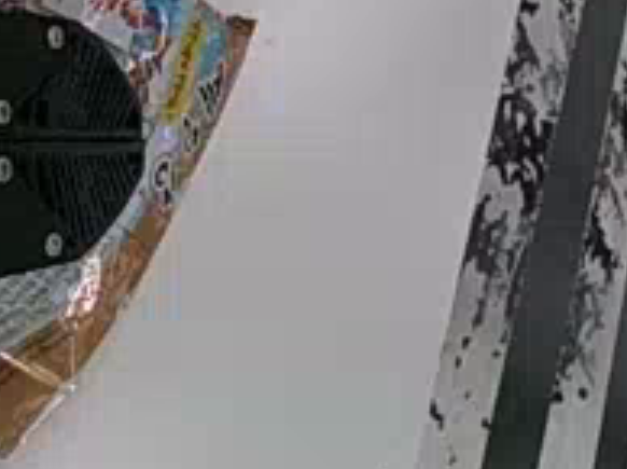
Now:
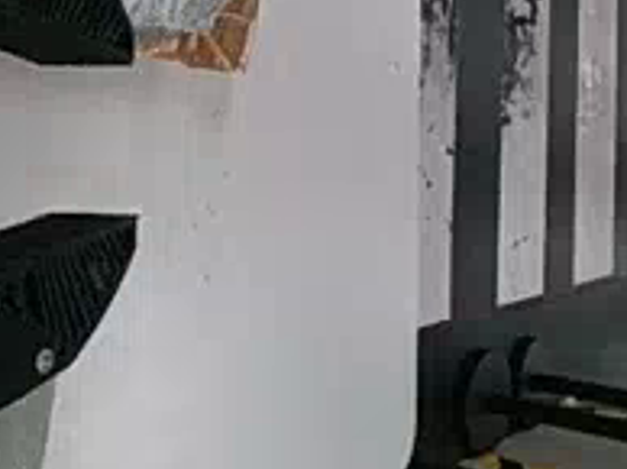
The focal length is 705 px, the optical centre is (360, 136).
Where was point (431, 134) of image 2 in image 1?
[466, 402]
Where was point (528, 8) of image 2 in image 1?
[602, 276]
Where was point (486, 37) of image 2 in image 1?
[550, 300]
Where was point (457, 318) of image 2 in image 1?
out of view
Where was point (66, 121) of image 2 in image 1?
out of view
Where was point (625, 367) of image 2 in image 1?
out of view
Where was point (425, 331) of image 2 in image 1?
out of view
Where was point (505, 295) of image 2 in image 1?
out of view
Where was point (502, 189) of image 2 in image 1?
out of view
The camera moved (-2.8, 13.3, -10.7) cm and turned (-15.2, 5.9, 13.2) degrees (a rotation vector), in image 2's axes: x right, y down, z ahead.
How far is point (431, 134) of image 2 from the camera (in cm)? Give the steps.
In image 1: (466, 402)
Lens distortion: small
Without the rotation = (466, 402) rotated by (15.2, -5.9, -13.2) degrees = (422, 182)
Parallax in y = 182 - 134 = 48 px
Pixels from centre = 182 - 136 = 46 px
Depth = (focal length × move down - pixels from centre × move ahead) / parallax = (705 × 13.3 - 46 × (-10.7)) / 48 = (9376.5 - (-492.2)) / 48 = 9868.7 / 48 = 205.6 cm
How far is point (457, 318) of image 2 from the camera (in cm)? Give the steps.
In image 1: out of view, so can't triangulate
Depth ≈ 214.9 cm
